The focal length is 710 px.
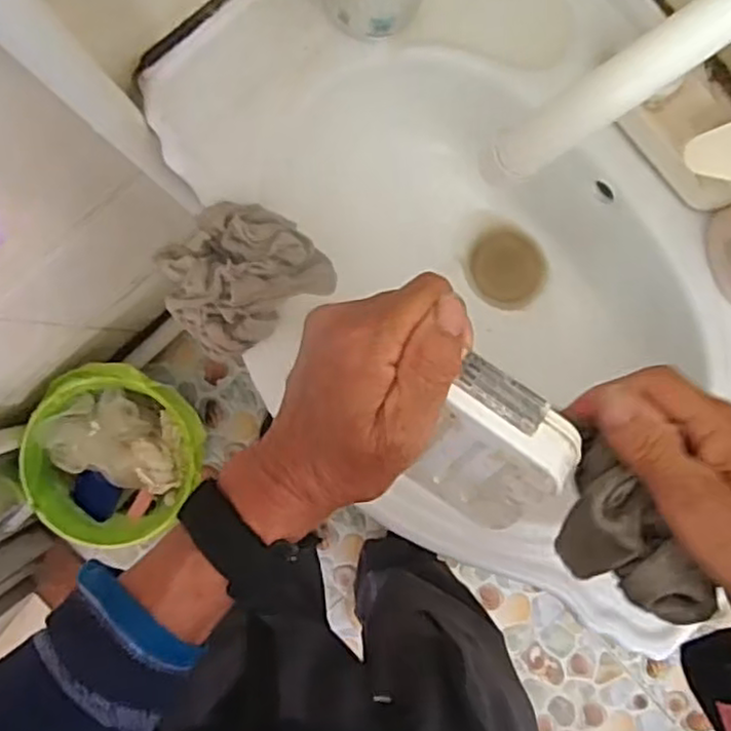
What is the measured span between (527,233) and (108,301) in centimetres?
63.4

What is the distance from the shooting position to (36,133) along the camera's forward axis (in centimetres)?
49.8

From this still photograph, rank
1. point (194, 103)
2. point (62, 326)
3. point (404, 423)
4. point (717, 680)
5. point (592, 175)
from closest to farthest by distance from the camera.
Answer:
point (404, 423) → point (717, 680) → point (194, 103) → point (592, 175) → point (62, 326)

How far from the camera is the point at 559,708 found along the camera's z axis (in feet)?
4.43

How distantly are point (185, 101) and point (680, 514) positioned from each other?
1.389ft

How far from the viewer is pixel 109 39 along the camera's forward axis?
0.47 m

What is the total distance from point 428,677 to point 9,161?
1.577 ft

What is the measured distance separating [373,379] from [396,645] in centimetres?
36.6

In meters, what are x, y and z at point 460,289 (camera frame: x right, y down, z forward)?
(0.088, -0.071, 0.661)

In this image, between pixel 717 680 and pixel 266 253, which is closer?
pixel 717 680

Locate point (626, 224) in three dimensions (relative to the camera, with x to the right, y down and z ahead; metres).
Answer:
(0.207, -0.112, 0.566)

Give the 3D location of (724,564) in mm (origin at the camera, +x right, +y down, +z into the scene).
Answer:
(148, 82, 294)

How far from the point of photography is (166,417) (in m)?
1.07

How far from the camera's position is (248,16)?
1.696 feet

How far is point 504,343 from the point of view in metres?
0.68

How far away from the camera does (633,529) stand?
12.94 inches

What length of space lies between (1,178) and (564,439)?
438mm

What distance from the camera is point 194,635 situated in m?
0.32

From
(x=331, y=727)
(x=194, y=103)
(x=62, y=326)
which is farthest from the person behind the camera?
(x=62, y=326)

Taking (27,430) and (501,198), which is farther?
(27,430)

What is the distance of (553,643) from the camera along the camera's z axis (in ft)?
4.43

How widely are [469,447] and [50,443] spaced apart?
85.9cm

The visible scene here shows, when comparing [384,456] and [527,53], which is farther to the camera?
[527,53]
